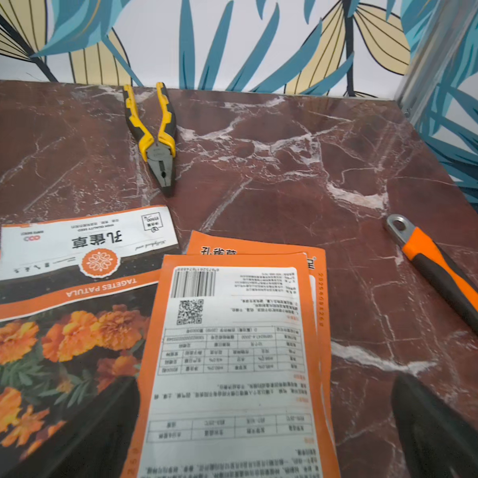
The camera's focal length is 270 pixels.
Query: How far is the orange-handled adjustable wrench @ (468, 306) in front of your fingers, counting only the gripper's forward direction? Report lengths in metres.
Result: Around 0.099 m to go.
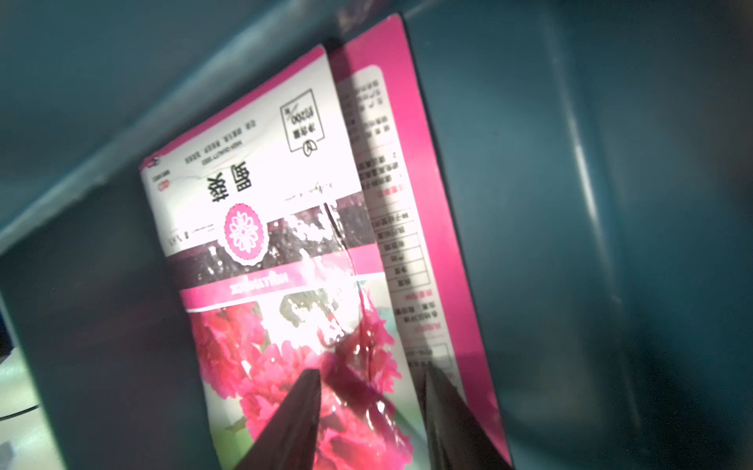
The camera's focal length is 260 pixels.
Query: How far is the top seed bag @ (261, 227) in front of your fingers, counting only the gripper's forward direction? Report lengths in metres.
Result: Around 0.029 m to go.
